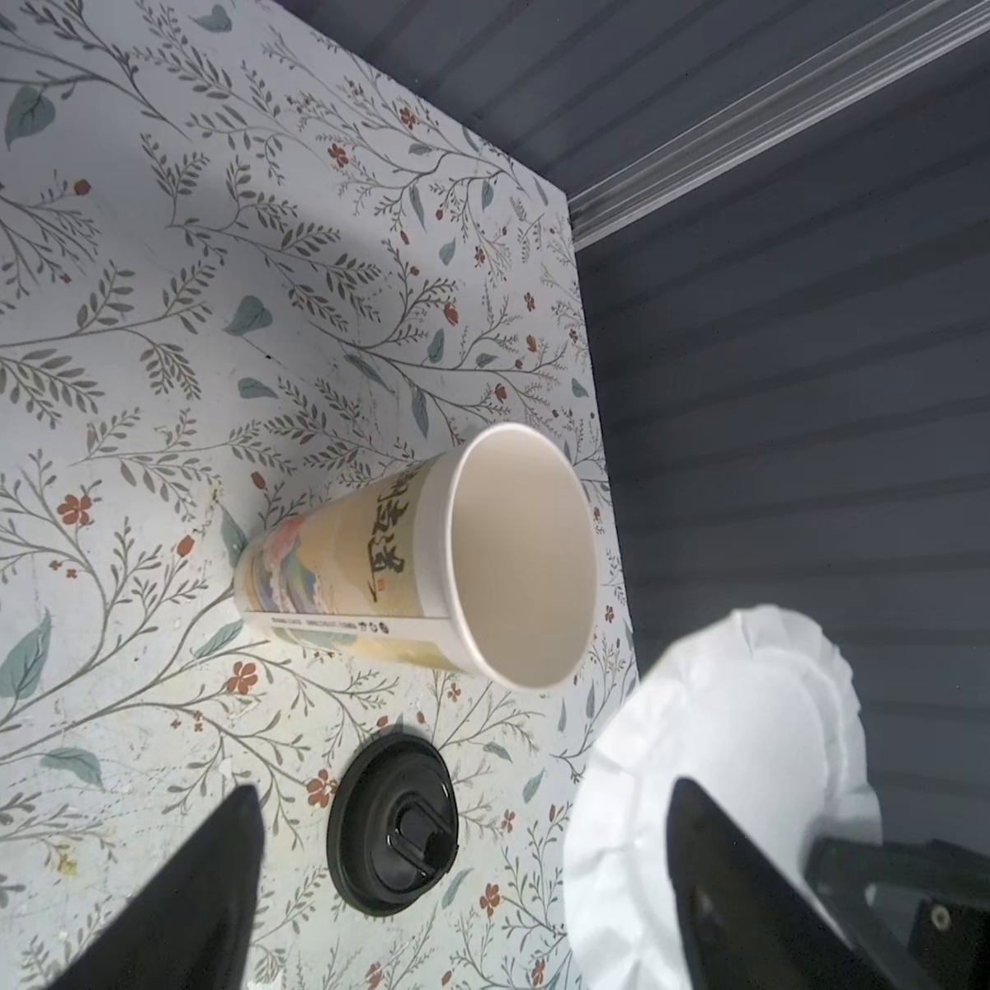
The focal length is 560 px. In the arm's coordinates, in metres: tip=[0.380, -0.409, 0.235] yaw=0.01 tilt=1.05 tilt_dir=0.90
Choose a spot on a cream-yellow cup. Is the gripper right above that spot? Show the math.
Cream-yellow cup: at (441, 568)
Where the gripper would land: (86, 724)
Offset right in the image: about 0.039 m
Offset up in the image: about 0.048 m
Image right, in the arm's axes = (cos(yaw), sin(yaw)) = (cos(0.01), sin(0.01)) = (1.000, 0.010)
Image up, in the arm's axes = (-sin(yaw), cos(yaw)) = (-0.010, 1.000)
Move = offset right * image right + offset up * image up = 0.039 * (1.000, 0.010) + 0.048 * (-0.010, 1.000) = (0.039, 0.048) m
Goal = tip + move = (0.380, -0.409) + (0.039, 0.048) = (0.419, -0.361) m
Distance to move = sqrt(0.039^2 + 0.048^2) = 0.062 m
Lined up (within 0.02 m)? 0.062 >= 0.02, so no
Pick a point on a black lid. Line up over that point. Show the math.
Black lid: at (392, 813)
Where the gripper would land: (86, 724)
Offset right in the image: about 0.150 m
Offset up in the image: about -0.054 m
Image right, in the arm's axes = (cos(yaw), sin(yaw)) = (cos(0.01), sin(0.01)) = (1.000, 0.010)
Image up, in the arm's axes = (-sin(yaw), cos(yaw)) = (-0.010, 1.000)
Move = offset right * image right + offset up * image up = 0.150 * (1.000, 0.010) + (-0.054) * (-0.010, 1.000) = (0.151, -0.052) m
Goal = tip + move = (0.380, -0.409) + (0.151, -0.052) = (0.531, -0.461) m
Distance to move = sqrt(0.151^2 + (-0.052)^2) = 0.160 m
Lined up before the move (within 0.02 m)? 0.160 >= 0.02, so no
